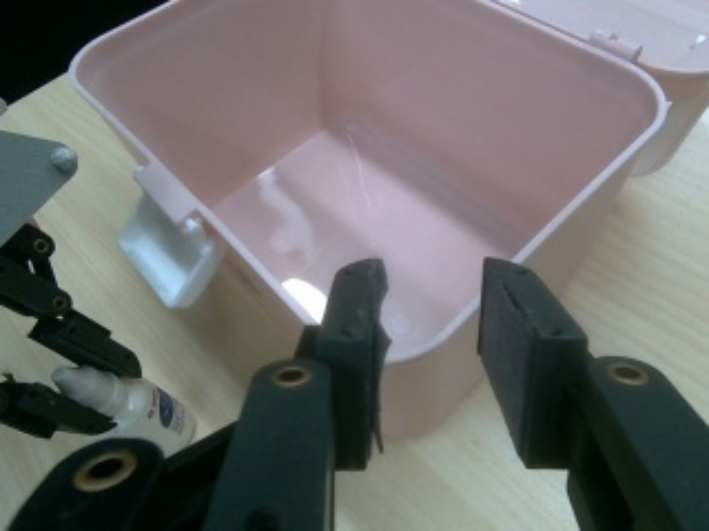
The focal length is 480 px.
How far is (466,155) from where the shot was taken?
0.949 ft

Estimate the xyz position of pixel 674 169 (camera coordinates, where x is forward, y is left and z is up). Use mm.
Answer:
(290, -202, 61)

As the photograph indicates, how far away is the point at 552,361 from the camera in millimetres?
70

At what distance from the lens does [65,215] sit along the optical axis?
1.150 ft

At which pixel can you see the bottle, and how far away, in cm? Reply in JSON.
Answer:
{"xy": [127, 399], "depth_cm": 20.9}

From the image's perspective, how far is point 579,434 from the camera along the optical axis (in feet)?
0.22

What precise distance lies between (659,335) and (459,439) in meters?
0.12

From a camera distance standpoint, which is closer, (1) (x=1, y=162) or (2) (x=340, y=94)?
(1) (x=1, y=162)

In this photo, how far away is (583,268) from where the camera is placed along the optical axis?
0.27m

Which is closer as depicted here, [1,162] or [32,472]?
[1,162]

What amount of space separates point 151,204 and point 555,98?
17.5 centimetres

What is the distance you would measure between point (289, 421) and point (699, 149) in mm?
342

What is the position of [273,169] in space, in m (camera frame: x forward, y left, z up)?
(0.346, 0.056, 0.068)

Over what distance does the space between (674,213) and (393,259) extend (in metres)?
0.17

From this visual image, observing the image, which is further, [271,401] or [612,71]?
[612,71]

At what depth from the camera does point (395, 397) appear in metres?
0.17

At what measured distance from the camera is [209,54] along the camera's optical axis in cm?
26.7

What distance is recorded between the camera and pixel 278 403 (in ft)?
0.21
